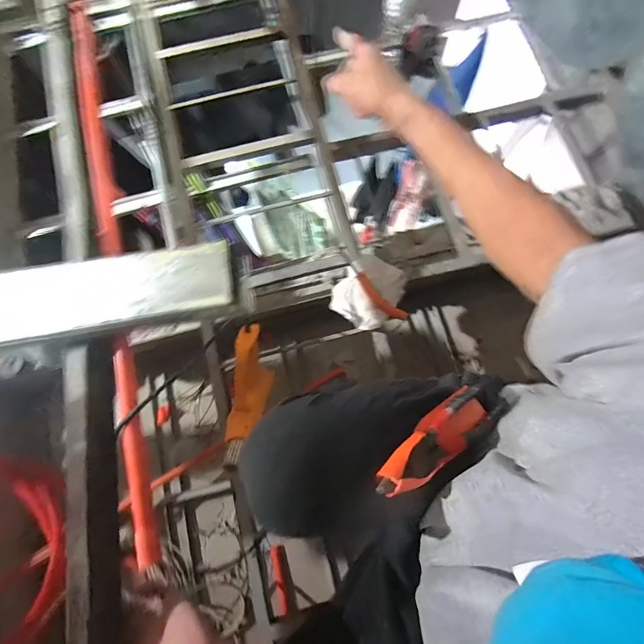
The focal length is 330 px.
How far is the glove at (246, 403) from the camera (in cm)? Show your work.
Edge pixels: (251, 324), (234, 466)
Physical size: about 29.2 cm
Size in pixels = sqrt((251 - 234)^2 + (466 - 324)^2) = 143 px
Distance = focal length * physical size / size in pixels = 330 * 29.2 / 143 = 67.4 cm
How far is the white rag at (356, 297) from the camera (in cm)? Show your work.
Edge pixels: (396, 267), (355, 327)
Physical size: about 16.4 cm
Size in pixels = sqrt((396 - 355)^2 + (327 - 267)^2) = 73 px
Distance = focal length * physical size / size in pixels = 330 * 16.4 / 73 = 74.1 cm
